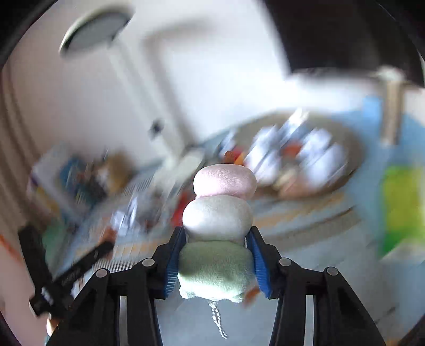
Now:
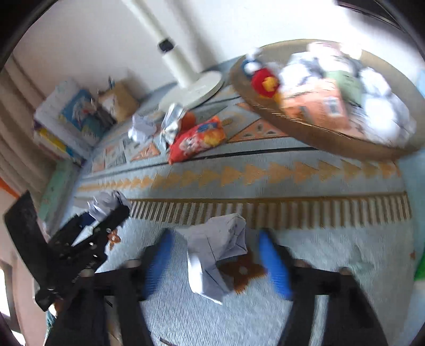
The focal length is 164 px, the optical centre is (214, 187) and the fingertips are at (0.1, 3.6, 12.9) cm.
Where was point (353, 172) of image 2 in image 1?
[310, 209]
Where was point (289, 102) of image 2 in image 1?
[257, 173]
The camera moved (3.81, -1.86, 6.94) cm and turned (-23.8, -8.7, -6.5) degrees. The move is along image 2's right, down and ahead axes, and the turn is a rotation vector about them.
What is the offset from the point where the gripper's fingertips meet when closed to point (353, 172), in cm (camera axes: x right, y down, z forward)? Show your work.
Match in image 1: (310, 209)
Lens distortion: too large to triangulate
Depth ≈ 11.6 cm
Right of the camera ≈ 13.4 cm
Down from the camera ≈ -1.5 cm
Offset = (right, down, depth) - fingertips = (13.4, -1.5, 11.6) - (0.1, 3.6, 12.9) = (13.3, -5.1, -1.3) cm
Between the fingers? no
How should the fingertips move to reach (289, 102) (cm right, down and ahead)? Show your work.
Match in image 1: (257, 173)
Lens distortion: too large to triangulate
Depth ≈ 11.6 cm
Right of the camera ≈ 6.4 cm
Down from the camera ≈ -7.3 cm
Offset = (right, down, depth) - fingertips = (6.4, -7.3, 11.6) - (0.1, 3.6, 12.9) = (6.3, -10.9, -1.3) cm
Between the fingers? no
